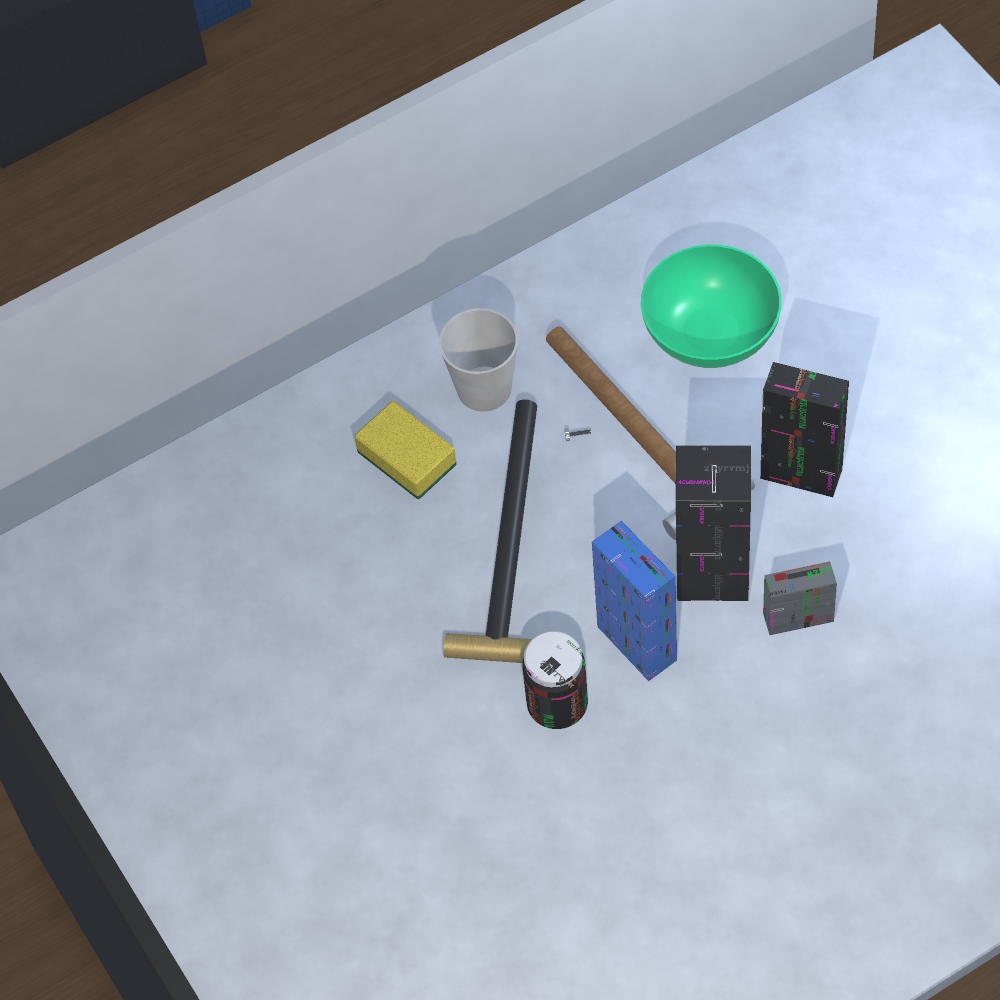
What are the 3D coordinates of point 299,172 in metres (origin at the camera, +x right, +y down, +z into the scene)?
(-0.231, -0.378, 3.297)

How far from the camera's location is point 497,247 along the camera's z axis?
11.939 ft

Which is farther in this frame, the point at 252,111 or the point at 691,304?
the point at 252,111

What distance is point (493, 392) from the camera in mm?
3256

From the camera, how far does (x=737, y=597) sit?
3.138 m

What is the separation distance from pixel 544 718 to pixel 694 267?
609 mm

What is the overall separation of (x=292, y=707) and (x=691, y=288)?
69.6 cm

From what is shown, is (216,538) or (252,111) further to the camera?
(252,111)

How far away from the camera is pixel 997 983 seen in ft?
12.006

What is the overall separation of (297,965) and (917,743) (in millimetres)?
696

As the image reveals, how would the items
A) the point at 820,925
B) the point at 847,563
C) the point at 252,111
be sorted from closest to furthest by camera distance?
the point at 820,925
the point at 847,563
the point at 252,111

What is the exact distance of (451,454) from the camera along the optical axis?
3.233 metres

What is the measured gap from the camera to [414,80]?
14.752 feet

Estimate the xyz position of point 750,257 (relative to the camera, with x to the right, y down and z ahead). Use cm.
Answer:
(29.1, -28.1, 331.3)

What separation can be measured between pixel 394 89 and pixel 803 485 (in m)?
1.516

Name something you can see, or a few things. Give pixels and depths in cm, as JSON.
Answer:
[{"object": "box", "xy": [635, 600], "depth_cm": 297.4}]

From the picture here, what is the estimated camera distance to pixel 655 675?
3101 mm

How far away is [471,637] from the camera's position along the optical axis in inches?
122.59
